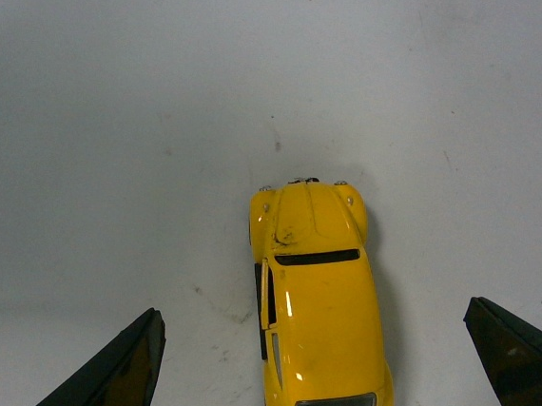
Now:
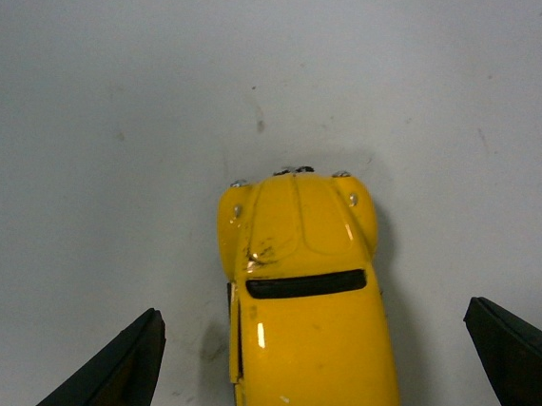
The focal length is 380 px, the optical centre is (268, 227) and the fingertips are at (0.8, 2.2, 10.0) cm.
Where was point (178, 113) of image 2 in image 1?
[213, 135]
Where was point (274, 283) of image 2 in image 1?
[294, 258]
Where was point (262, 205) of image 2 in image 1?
[284, 204]
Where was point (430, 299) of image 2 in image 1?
[407, 278]
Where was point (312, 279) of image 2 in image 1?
[321, 255]
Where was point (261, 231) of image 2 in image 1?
[284, 222]
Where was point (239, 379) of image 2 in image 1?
[270, 325]
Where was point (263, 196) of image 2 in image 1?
[285, 197]
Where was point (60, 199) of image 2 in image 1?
[121, 200]
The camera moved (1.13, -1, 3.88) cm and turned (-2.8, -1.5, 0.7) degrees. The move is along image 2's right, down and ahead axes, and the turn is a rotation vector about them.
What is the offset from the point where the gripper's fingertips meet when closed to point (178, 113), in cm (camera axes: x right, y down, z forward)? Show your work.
In image 1: (213, 135)
Lens distortion: small
With the camera's turn undone = (213, 135) rotated by (2.8, 1.5, -0.7) degrees = (221, 116)
Shift in x = 221 − 178 = 43 px
Pixels from centre = 221 − 268 = -47 px
Depth = (focal length × move right − pixels from centre × move ahead) / shift = (380 × 1.13 − (-47) × 3.88) / 43 = (429.4 − (-182.36)) / 43 = 611.76 / 43 = 14.2 cm
Right of the camera = (x − centre x) × depth / focal length = (178 − 268) × 14.2 / 380 = -3.4 cm
Down from the camera = (y − centre y) × depth / focal length = (113 − 227) × 14.2 / 380 = -4.3 cm
Offset = (right, down, depth) − fingertips = (-3.4, -4.3, 14.2) − (0.8, 2.2, 10.0) = (-4.2, -6.5, 4.2) cm
If I closed now, would that point be between the fingertips? no
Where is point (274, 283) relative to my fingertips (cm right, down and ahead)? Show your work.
In image 1: (294, 258)
Lens distortion: small
With the camera's turn undone = (294, 258) rotated by (2.8, 1.5, -0.7) degrees = (304, 239)
Shift in y = 239 − 283 = -44 px
Pixels from centre = 239 − 227 = 12 px
Depth = (focal length × move down − pixels from centre × move ahead) / shift = (380 × (-1) − 12 × 3.88) / (-44) = (-380 − 46.56) / (-44) = -426.56 / (-44) = 9.7 cm
Right of the camera = (x − centre x) × depth / focal length = (274 − 268) × 9.7 / 380 = 0.2 cm
Down from the camera = (y − centre y) × depth / focal length = (283 − 227) × 9.7 / 380 = 1.4 cm
Offset = (right, down, depth) − fingertips = (0.2, 1.4, 9.7) − (0.8, 2.2, 10.0) = (-0.6, -0.8, -0.3) cm
If I closed now, would that point be between the fingertips? yes
